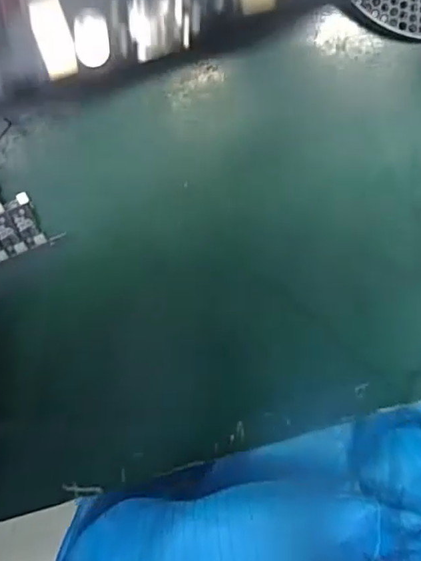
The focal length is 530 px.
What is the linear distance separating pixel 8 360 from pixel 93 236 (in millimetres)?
103

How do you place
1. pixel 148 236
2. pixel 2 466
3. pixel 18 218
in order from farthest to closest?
pixel 2 466 > pixel 148 236 > pixel 18 218

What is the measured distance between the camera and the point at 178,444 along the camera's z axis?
356 millimetres

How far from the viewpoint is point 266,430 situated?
0.345 metres

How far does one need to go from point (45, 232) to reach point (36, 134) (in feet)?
0.185

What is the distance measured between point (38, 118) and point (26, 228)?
0.062 meters

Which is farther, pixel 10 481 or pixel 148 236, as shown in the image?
pixel 10 481

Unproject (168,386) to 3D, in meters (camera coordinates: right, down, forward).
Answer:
(-0.026, 0.061, 0.353)

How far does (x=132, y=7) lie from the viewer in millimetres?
72

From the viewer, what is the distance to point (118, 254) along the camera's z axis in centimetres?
32.8

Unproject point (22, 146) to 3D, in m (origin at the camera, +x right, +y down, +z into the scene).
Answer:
(-0.103, -0.074, 0.285)

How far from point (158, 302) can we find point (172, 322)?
16 millimetres

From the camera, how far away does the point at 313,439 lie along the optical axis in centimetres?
41.3

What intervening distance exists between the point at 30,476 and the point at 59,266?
5.21 inches

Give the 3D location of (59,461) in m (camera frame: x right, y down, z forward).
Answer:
(-0.094, 0.107, 0.370)

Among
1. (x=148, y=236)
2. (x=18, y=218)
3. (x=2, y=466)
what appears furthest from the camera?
(x=2, y=466)

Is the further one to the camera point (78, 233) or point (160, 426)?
point (160, 426)

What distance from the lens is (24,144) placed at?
284mm

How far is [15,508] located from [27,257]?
15.5cm

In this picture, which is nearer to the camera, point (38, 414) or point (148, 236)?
point (148, 236)

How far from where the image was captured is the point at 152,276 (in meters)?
0.336

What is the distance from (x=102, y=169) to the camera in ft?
0.993

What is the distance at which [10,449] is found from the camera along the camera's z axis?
1.204 ft
